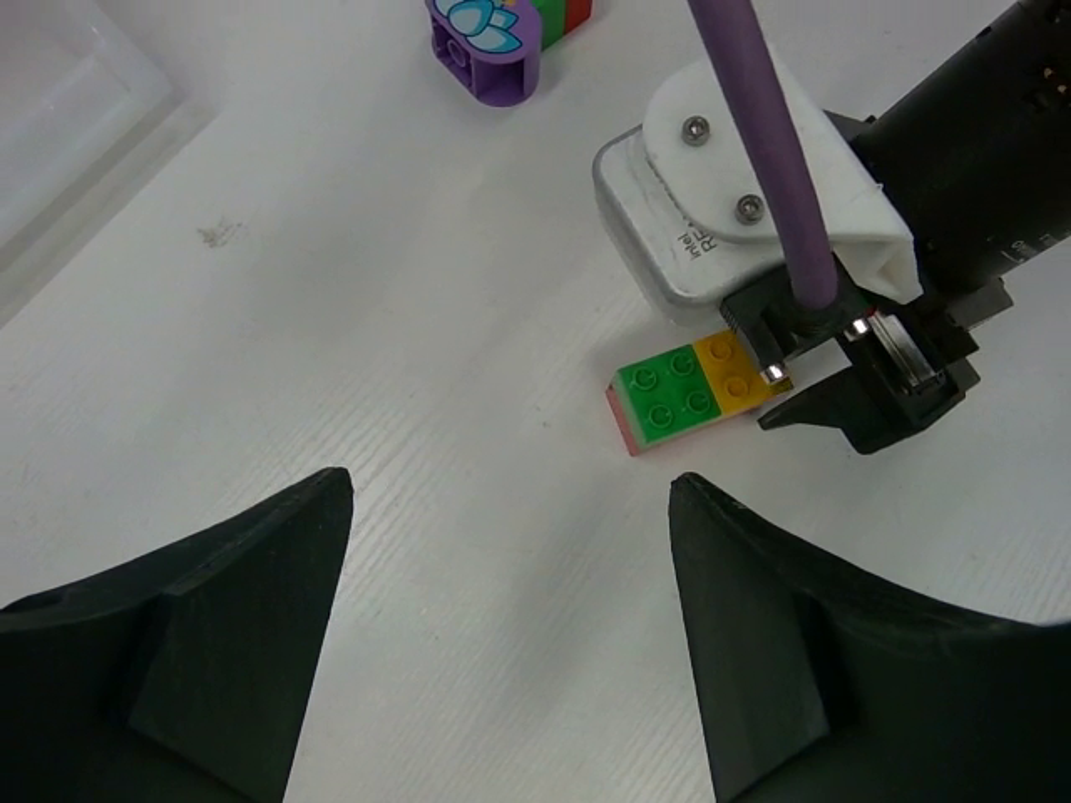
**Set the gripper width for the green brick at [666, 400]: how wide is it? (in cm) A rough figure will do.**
3 centimetres

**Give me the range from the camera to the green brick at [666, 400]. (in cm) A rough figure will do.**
25 centimetres

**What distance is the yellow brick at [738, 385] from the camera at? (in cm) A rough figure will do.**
25 centimetres

